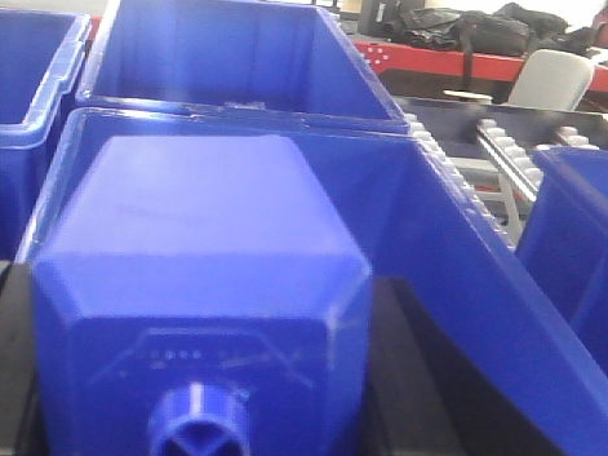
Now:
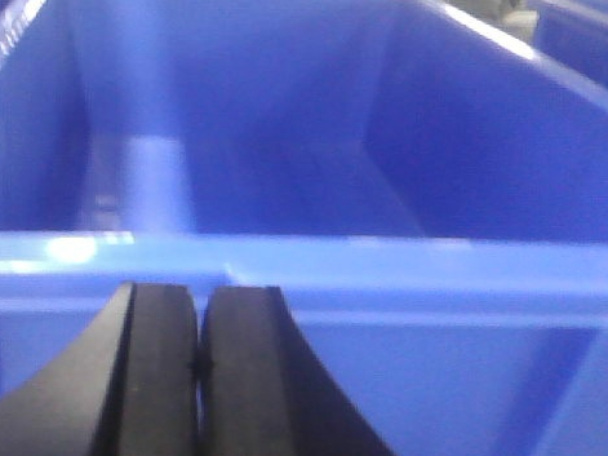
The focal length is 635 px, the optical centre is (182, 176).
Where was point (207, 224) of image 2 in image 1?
hidden
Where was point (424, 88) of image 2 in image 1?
[427, 257]
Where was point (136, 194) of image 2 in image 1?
hidden
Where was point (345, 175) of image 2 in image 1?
hidden
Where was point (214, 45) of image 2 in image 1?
hidden
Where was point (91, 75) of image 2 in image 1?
hidden
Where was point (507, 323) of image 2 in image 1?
out of view
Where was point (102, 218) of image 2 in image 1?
hidden
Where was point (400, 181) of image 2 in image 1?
hidden
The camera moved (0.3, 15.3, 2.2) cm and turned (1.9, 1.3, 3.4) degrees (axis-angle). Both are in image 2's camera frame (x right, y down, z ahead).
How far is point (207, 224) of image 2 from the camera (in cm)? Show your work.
In image 1: hidden, so can't triangulate
Depth by eye ≈ 52.3 cm
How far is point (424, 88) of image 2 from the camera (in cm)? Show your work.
In image 1: (427, 257)
Lens distortion: small
Without the rotation = (427, 257) rotated by (-1.9, -1.3, -3.4) degrees = (417, 263)
Parallax in y = 263 - 88 = 175 px
Pixels from centre = 263 - 176 = 87 px
Depth = (focal length * move down - pixels from centre * move ahead) / parallax = (635 * 15.3 - 87 * 2.2) / 175 = (9715.5 - 191.4) / 175 = 9524.1 / 175 = 54.4 cm
